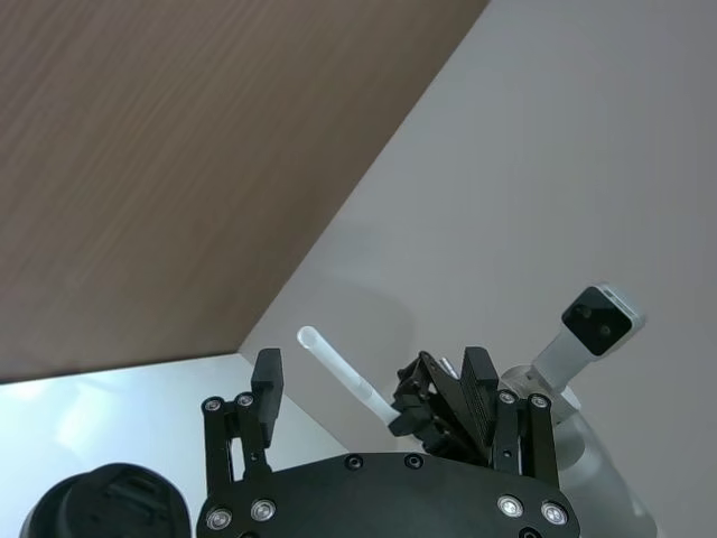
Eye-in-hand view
the spot at (594, 411) camera depth - 71 centimetres.
the spot at (360, 437) camera depth - 82 centimetres.
the spot at (203, 144) camera depth - 41 centimetres.
the spot at (582, 223) camera depth - 71 centimetres.
the spot at (72, 237) camera depth - 36 centimetres.
the spot at (587, 53) camera depth - 71 centimetres.
distance from the spot at (594, 411) to the spot at (72, 237) - 75 centimetres.
depth of the spot at (383, 47) - 57 centimetres.
